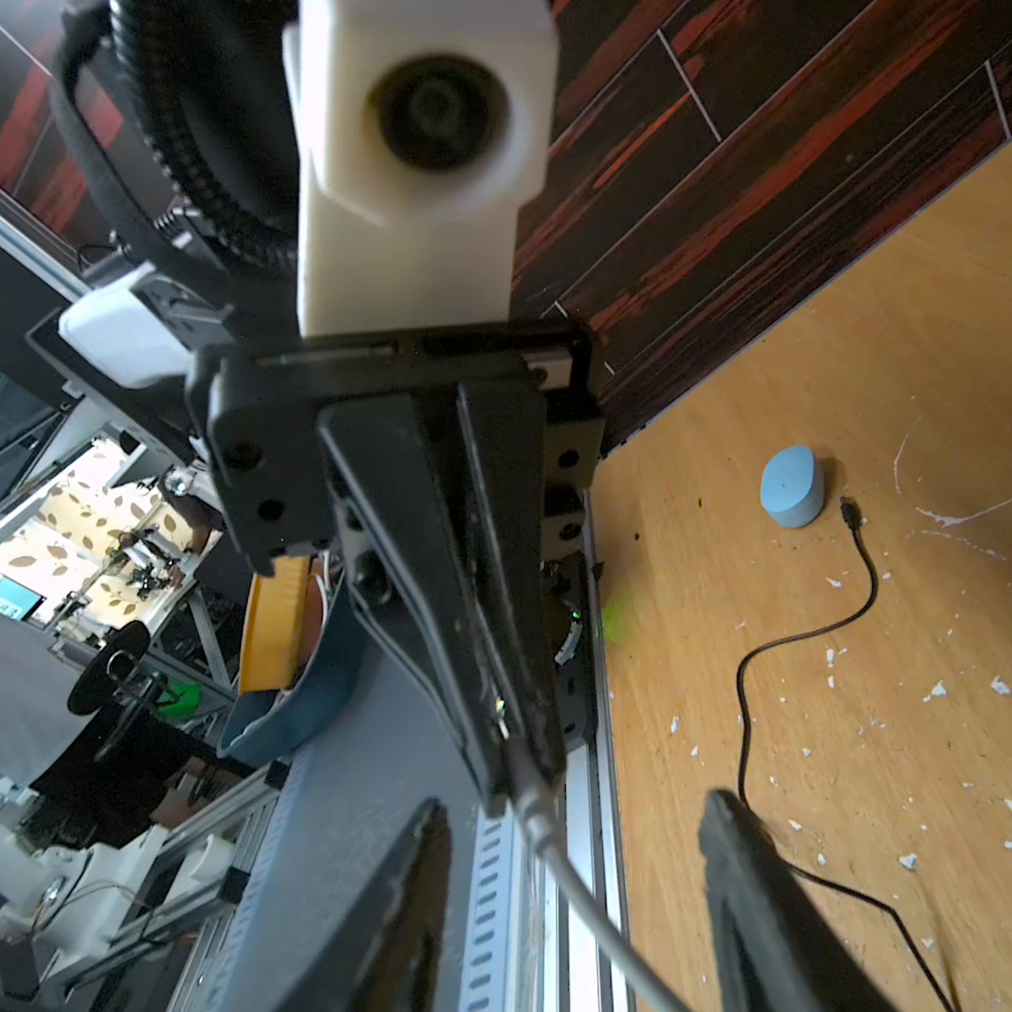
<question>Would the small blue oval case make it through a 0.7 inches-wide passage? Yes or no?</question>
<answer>no</answer>
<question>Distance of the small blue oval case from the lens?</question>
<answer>around 16 inches</answer>
